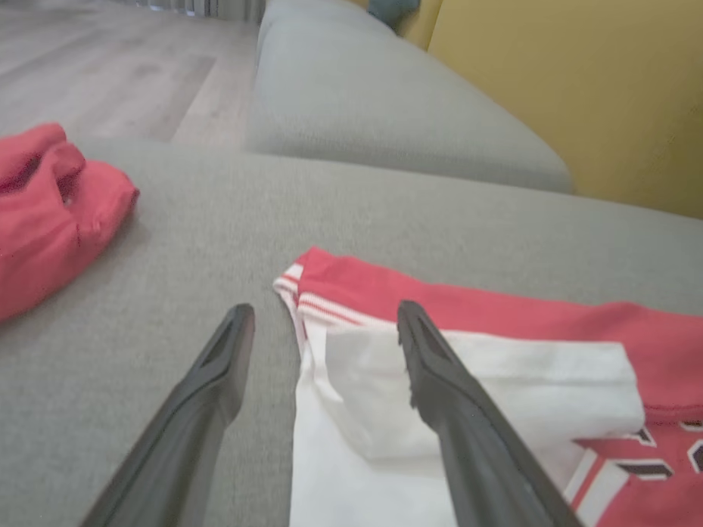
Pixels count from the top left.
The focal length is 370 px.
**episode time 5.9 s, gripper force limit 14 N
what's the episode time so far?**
The episode time is 5.9 s.

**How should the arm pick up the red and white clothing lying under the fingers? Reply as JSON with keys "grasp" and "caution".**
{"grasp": "pinch a raised fold of the fabric between the fingertips and lift slowly", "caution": "avoid pressing the fingers hard into the cushion below"}

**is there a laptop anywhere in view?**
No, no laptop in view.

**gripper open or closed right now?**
The gripper is open.

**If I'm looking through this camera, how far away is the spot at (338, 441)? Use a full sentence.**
The spot at (338, 441) appears at a camera distance of 151 millimeters.

